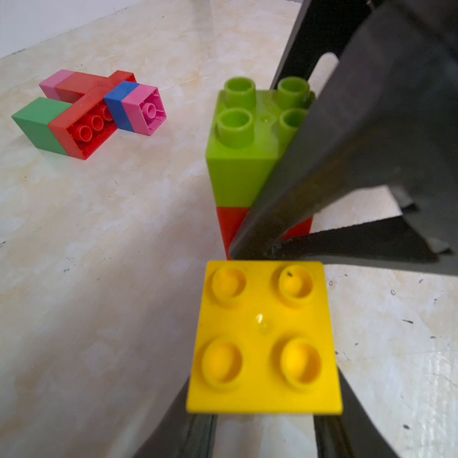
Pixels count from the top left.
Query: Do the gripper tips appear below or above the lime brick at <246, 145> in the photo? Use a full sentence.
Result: The gripper tips appear below the lime brick at <246, 145> in the photo.
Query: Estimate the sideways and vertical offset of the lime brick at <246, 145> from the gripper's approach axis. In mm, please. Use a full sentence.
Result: It's 4 mm to the left and 74 mm up in the gripper's frame.
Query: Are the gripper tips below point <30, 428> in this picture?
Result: No.
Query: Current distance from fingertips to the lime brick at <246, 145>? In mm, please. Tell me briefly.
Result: 74 mm away.
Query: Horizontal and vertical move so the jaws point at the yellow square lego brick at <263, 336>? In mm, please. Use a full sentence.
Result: Move 0 mm to the right and 36 mm up to align with the yellow square lego brick at <263, 336>.
